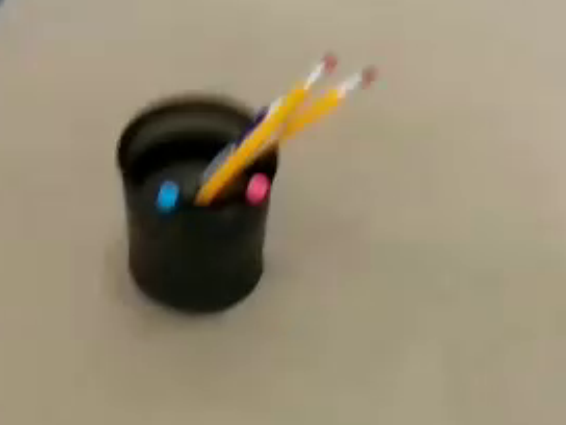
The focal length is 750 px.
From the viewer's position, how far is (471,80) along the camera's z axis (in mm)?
584

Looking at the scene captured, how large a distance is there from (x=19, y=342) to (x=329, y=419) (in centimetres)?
18.0

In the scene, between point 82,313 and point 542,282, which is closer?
point 82,313

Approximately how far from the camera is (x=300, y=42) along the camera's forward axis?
0.585 meters

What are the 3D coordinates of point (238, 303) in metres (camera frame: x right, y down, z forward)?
(-0.026, 0.052, 0.437)

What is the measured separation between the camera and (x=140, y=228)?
0.387 meters

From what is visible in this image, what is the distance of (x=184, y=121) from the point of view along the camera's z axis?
405 mm

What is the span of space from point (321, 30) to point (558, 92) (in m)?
0.199

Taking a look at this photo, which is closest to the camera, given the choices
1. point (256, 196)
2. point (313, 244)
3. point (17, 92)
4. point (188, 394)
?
point (256, 196)

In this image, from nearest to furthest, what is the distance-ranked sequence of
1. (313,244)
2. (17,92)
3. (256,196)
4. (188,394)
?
(256,196) → (188,394) → (313,244) → (17,92)

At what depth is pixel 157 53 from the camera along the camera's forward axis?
22.13 inches

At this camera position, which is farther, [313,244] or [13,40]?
[13,40]

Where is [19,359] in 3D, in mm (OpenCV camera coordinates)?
(-147, 81, 398)

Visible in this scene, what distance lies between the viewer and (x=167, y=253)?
0.390 meters

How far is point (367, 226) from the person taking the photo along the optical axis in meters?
0.482

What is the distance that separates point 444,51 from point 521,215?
16.5cm

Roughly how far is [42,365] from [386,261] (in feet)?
0.710

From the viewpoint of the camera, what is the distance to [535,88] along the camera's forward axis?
589 mm

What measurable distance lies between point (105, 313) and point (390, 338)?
0.547 feet

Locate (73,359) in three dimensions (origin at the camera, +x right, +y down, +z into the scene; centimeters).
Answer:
(-11.6, 8.1, 40.3)

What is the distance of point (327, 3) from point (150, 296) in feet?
1.037

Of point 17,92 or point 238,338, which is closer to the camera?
point 238,338

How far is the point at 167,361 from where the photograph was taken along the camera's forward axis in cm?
40.9
